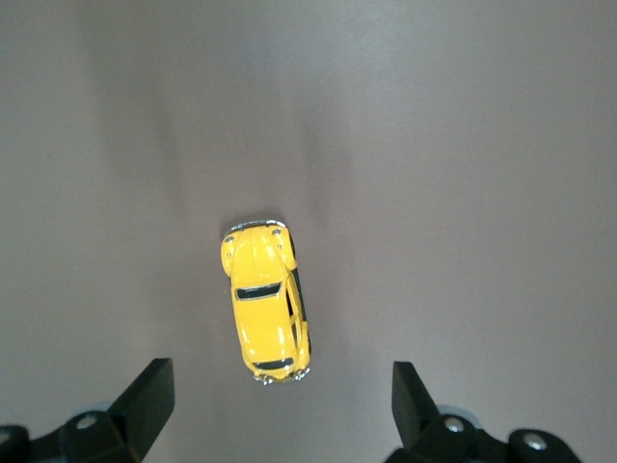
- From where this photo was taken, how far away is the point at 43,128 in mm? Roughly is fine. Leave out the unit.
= 253
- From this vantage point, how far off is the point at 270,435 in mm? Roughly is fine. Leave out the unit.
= 278
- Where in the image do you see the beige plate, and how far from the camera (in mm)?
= can't see any beige plate
